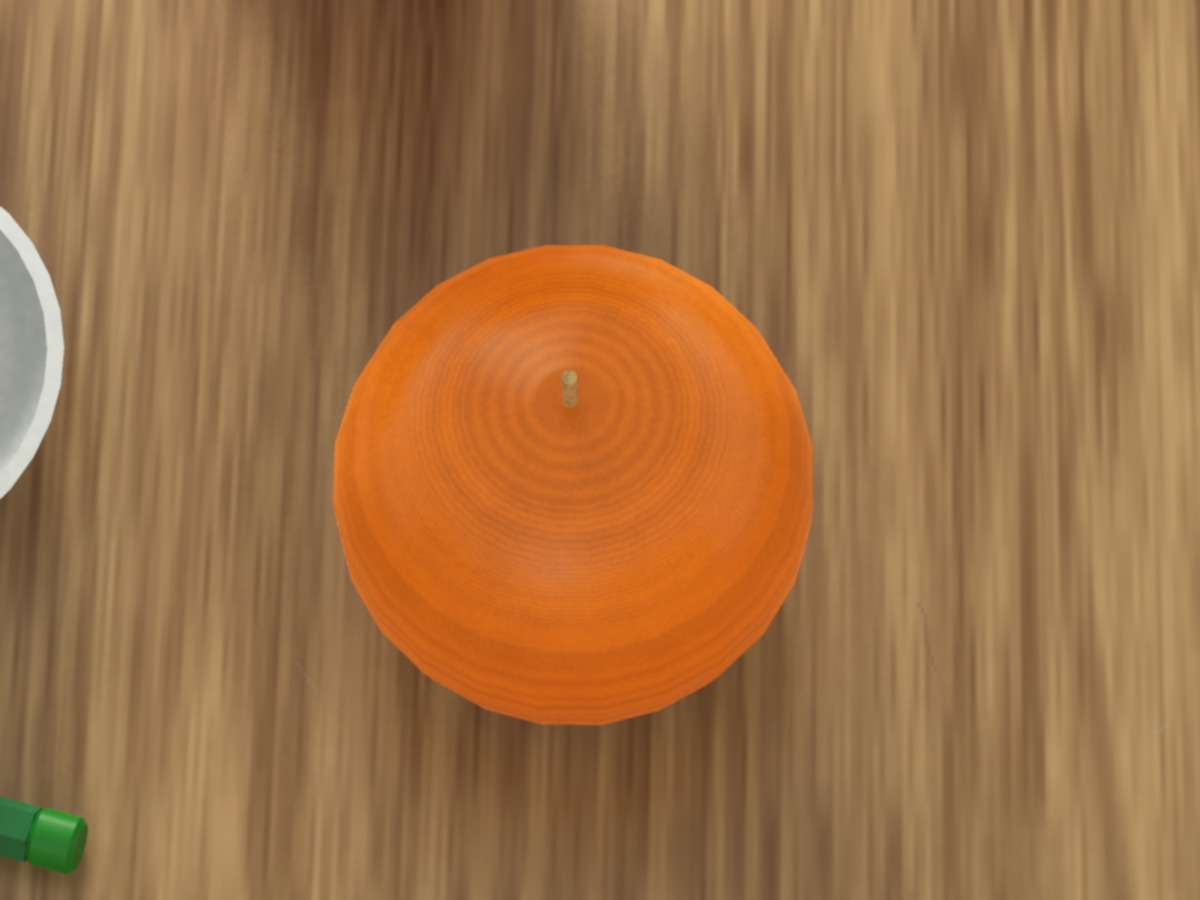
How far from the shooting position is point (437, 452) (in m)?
0.773

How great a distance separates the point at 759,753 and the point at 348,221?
0.130 m

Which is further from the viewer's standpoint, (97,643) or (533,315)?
(97,643)

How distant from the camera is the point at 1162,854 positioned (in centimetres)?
82.1

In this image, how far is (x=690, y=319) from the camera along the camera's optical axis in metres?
0.784

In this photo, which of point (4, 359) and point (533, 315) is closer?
point (533, 315)

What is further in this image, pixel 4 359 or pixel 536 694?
pixel 4 359

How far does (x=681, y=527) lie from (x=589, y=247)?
60 millimetres

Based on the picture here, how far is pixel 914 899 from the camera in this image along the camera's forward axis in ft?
2.683

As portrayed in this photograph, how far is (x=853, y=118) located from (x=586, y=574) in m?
0.145

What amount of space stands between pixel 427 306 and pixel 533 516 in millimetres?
48

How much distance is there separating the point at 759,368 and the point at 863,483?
6.6cm

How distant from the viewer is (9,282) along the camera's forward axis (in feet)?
2.785

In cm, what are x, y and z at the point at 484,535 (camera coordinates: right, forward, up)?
(-1.9, 76.9, -1.4)

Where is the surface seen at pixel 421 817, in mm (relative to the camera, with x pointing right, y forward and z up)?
(-32, 824, -66)

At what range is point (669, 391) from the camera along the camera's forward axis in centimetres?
77.3

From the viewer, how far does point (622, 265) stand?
31.18 inches

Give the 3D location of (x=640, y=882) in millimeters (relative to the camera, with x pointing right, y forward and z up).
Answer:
(7, 820, -77)

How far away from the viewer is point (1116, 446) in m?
0.850

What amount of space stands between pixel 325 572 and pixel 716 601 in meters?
0.094

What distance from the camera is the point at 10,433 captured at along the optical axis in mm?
840
